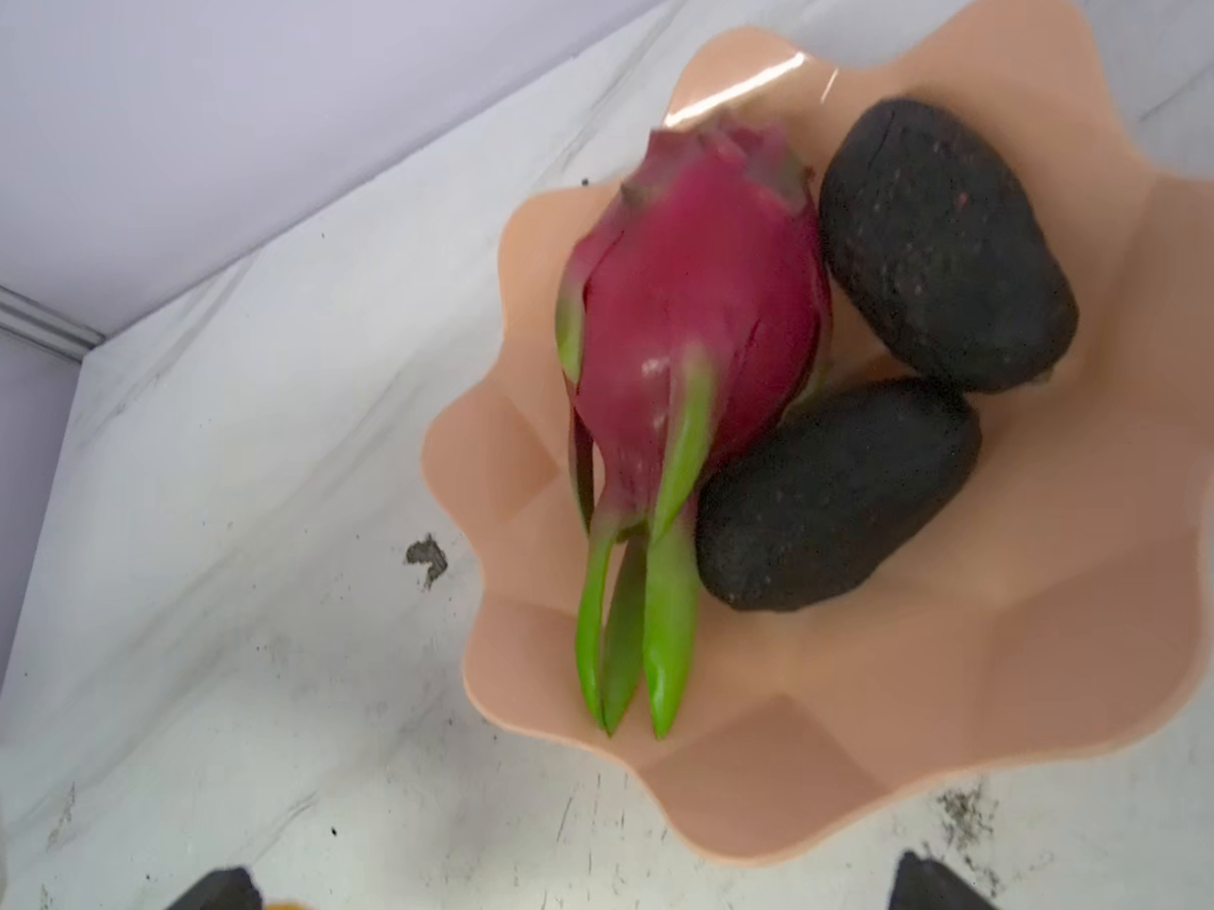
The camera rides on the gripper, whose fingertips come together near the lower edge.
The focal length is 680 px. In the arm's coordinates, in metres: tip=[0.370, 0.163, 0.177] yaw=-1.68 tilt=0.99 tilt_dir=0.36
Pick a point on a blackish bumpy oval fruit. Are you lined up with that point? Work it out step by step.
Blackish bumpy oval fruit: at (942, 262)
Spot straight below the gripper: (774, 870)
Error right in the picture ≈ 0.061 m
Error up in the picture ≈ 0.142 m
Picture right, in the arm's axes = (cos(yaw), sin(yaw)) = (cos(-1.68), sin(-1.68)) = (-0.109, -0.994)
Picture up, in the arm's axes = (-sin(yaw), cos(yaw)) = (0.994, -0.109)
Move = error right × picture right + error up × picture up = 0.061 × (-0.109, -0.994) + 0.142 × (0.994, -0.109) = (0.134, -0.076) m
Target = tip + move = (0.370, 0.163) + (0.134, -0.076) = (0.504, 0.087) m
Length of the move = √(0.134² + (-0.076)²) = 0.154 m
Lined up (within 0.02 m)? 0.154 ≥ 0.02, so no
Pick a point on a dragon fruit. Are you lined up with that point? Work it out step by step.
Dragon fruit: at (694, 299)
Spot straight below the gripper: (774, 870)
Error right in the picture ≈ -0.001 m
Error up in the picture ≈ 0.142 m
Picture right, in the arm's axes = (cos(yaw), sin(yaw)) = (cos(-1.68), sin(-1.68)) = (-0.109, -0.994)
Picture up, in the arm's axes = (-sin(yaw), cos(yaw)) = (0.994, -0.109)
Move = error right × picture right + error up × picture up = -0.001 × (-0.109, -0.994) + 0.142 × (0.994, -0.109) = (0.141, -0.014) m
Target = tip + move = (0.370, 0.163) + (0.141, -0.014) = (0.511, 0.149) m
Length of the move = √(0.141² + (-0.014)²) = 0.142 m
Lined up (within 0.02 m)? 0.142 ≥ 0.02, so no
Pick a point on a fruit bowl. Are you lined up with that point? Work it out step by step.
Fruit bowl: at (1022, 643)
Spot straight below the gripper: (774, 870)
Error right in the picture ≈ 0.060 m
Error up in the picture ≈ 0.051 m
Picture right, in the arm's axes = (cos(yaw), sin(yaw)) = (cos(-1.68), sin(-1.68)) = (-0.109, -0.994)
Picture up, in the arm's axes = (-sin(yaw), cos(yaw)) = (0.994, -0.109)
Move = error right × picture right + error up × picture up = 0.060 × (-0.109, -0.994) + 0.051 × (0.994, -0.109) = (0.044, -0.065) m
Target = tip + move = (0.370, 0.163) + (0.044, -0.065) = (0.414, 0.098) m
Length of the move = √(0.044² + (-0.065)²) = 0.078 m
Lined up (within 0.02 m)? 0.078 ≥ 0.02, so no
